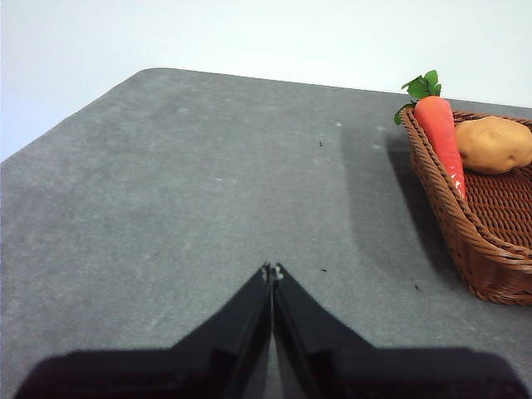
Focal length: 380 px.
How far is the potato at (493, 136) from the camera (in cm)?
42.6
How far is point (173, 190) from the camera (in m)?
0.381
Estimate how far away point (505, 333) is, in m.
0.268
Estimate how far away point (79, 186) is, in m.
0.372
